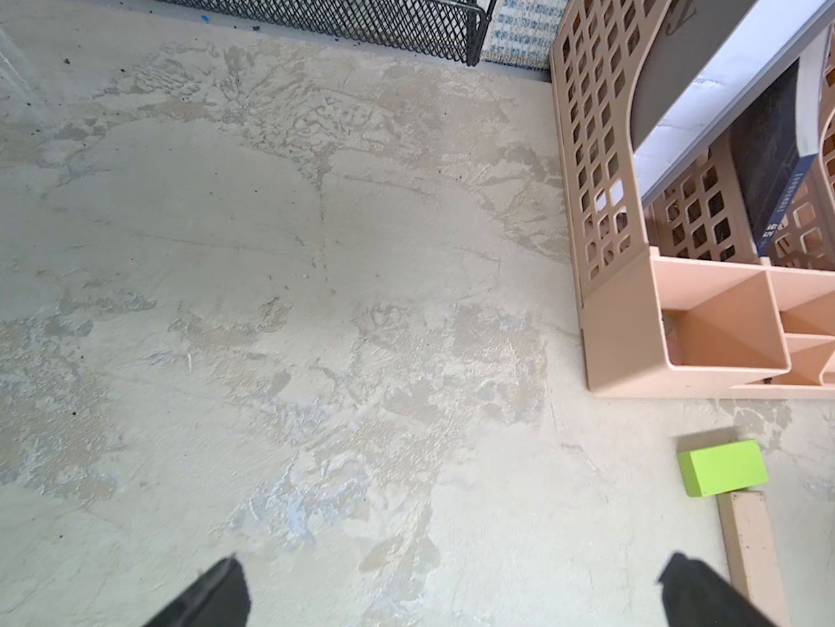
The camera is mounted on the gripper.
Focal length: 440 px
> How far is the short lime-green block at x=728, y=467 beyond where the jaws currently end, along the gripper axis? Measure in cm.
18.0 centimeters
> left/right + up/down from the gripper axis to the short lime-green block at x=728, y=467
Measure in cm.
18.7 centimeters right, 13.5 centimeters down
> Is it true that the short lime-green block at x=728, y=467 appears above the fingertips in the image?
yes
